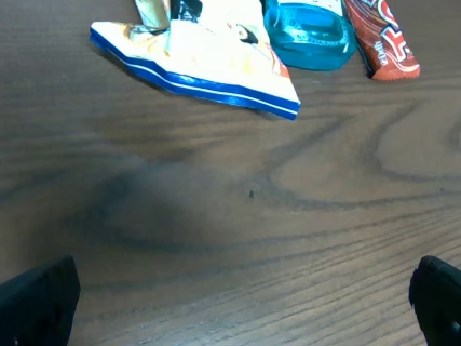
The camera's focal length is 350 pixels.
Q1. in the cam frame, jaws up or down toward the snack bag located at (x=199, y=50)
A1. up

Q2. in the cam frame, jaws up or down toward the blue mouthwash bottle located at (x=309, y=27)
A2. up

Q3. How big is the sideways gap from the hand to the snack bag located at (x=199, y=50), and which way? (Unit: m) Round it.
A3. left by 0.03 metres

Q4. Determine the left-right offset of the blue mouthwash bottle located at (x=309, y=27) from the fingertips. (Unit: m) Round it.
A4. right by 0.05 metres

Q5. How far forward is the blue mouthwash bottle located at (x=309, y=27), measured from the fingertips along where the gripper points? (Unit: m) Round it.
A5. around 0.21 metres

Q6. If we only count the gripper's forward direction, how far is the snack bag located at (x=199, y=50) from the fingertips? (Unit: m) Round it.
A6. around 0.16 metres

